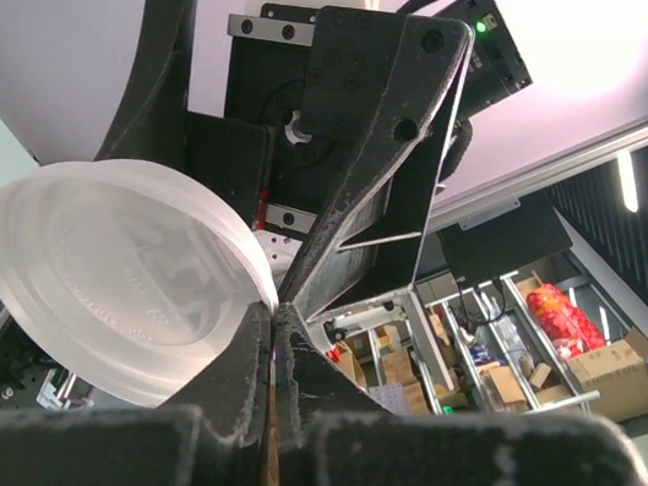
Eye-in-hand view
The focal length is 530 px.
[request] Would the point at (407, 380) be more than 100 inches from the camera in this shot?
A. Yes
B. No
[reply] A. Yes
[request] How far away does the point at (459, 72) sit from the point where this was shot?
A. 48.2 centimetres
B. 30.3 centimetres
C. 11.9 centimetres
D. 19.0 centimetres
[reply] D. 19.0 centimetres
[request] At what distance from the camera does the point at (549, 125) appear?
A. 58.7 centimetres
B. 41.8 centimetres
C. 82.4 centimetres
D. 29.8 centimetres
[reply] C. 82.4 centimetres
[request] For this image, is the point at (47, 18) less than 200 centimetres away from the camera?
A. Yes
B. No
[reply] A. Yes
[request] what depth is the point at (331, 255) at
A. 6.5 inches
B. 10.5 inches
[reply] A. 6.5 inches
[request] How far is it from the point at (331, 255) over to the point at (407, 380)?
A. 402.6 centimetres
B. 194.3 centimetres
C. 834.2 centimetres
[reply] A. 402.6 centimetres
